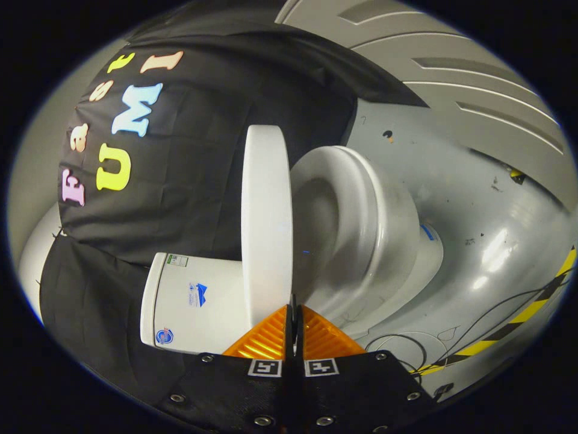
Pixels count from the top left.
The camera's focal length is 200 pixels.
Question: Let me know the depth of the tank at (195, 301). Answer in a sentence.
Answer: It's about 16.9 inches away.

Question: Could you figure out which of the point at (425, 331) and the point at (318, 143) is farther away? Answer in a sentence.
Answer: That would be the point at (318, 143).

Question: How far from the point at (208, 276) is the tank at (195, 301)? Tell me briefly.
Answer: Somewhere around 3.9 inches.

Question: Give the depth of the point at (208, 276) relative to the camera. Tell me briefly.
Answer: 20.1 inches from the camera.

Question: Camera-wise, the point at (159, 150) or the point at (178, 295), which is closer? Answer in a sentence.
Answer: The closer one is the point at (178, 295).

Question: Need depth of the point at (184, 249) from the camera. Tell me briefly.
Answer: 45.4 inches.

